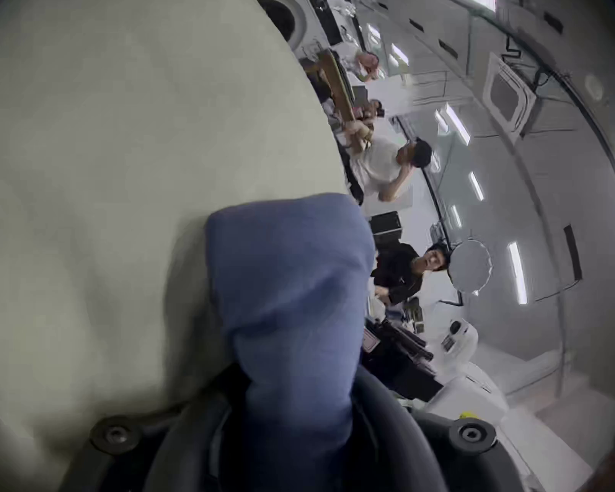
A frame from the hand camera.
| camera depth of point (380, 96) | 5.22 m |
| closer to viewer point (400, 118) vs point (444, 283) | point (444, 283) |
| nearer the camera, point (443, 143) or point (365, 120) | point (365, 120) |
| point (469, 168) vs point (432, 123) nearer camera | point (469, 168) |
